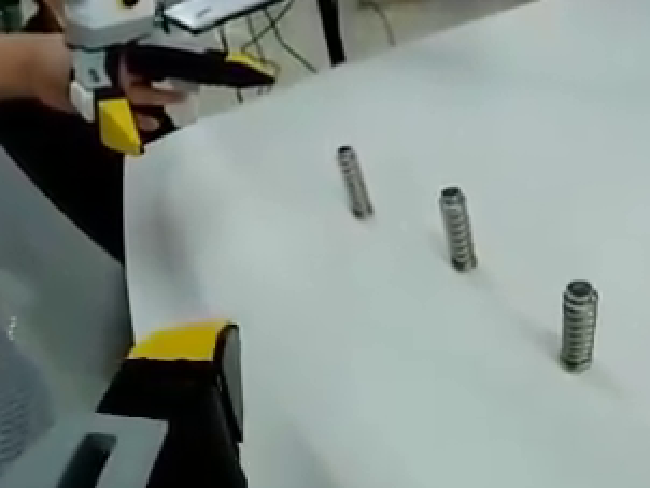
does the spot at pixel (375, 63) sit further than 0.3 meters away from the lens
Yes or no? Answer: Yes.
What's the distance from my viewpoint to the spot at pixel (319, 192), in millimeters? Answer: 405
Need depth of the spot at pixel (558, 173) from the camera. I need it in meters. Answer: 0.322
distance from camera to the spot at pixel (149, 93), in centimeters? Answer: 33.1
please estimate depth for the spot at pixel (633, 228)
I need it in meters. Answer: 0.250
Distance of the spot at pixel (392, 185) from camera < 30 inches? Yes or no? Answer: Yes.
